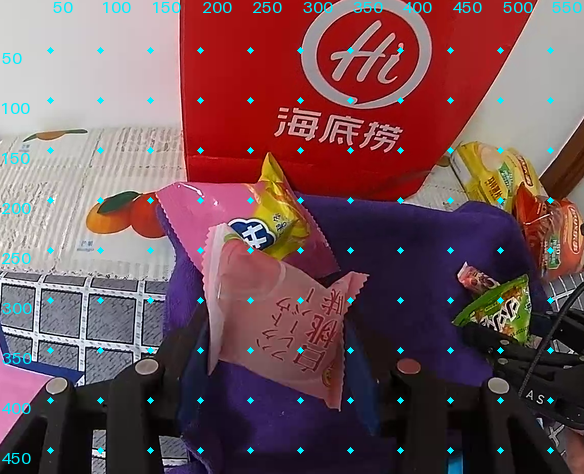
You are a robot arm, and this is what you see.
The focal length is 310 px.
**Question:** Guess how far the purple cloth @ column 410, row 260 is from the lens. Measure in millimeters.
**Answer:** 273

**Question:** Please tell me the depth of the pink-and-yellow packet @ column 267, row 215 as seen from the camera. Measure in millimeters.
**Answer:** 182

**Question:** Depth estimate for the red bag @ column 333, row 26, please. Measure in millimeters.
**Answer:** 147

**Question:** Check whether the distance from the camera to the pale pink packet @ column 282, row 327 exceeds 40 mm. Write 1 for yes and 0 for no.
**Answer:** 1

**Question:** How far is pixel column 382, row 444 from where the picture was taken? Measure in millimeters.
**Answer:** 179

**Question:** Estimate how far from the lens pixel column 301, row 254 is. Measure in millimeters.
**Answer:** 213

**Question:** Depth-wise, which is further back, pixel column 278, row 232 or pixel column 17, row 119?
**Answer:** pixel column 17, row 119

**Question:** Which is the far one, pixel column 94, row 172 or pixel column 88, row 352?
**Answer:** pixel column 94, row 172

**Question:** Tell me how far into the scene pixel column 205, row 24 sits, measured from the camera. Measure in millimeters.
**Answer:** 139

